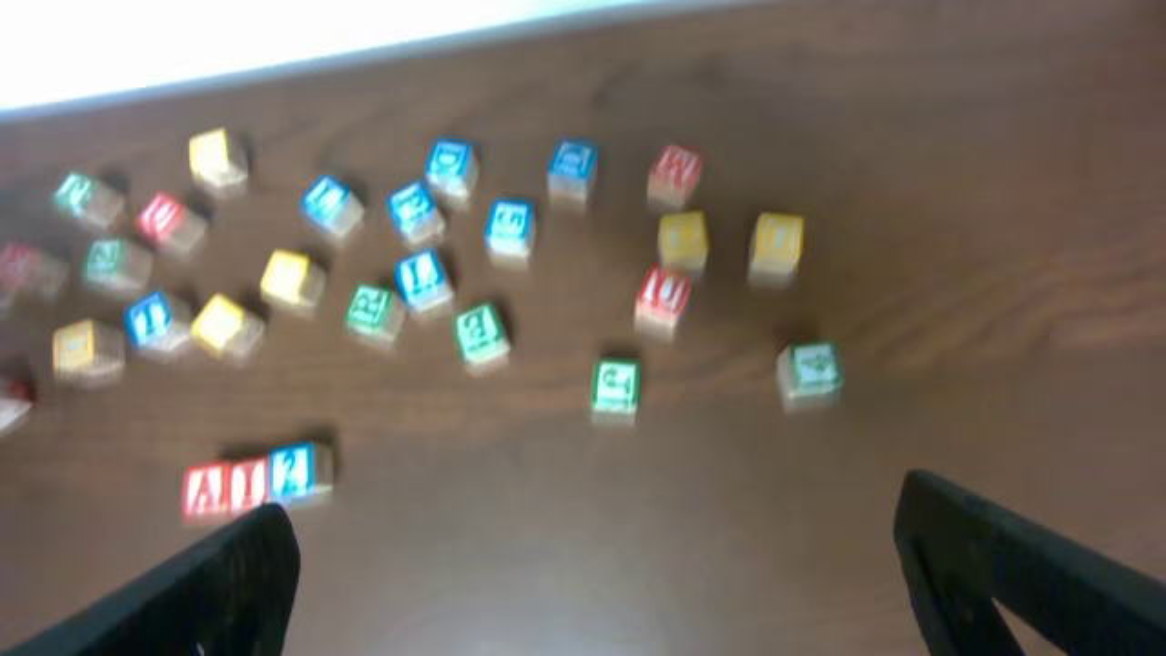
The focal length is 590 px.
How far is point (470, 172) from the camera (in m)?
0.460
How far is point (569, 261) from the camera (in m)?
0.451
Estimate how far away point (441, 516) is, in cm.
40.1
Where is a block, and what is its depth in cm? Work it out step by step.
Pixel: (334, 208)
Edges: (315, 226), (350, 191)
Apparent size = √((350 - 315)² + (226 - 191)²) = 49 px
Real size ≈ 3.7 cm
Distance from the camera = focal length · real size / apparent size = 590 · 3.7 / 49 = 44.6 cm
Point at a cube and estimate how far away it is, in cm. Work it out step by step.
Pixel: (480, 334)
Edges: (460, 346), (503, 332)
Apparent size = √((503 - 460)² + (346 - 332)²) = 45 px
Real size ≈ 3.1 cm
Distance from the camera = focal length · real size / apparent size = 590 · 3.1 / 45 = 40.6 cm
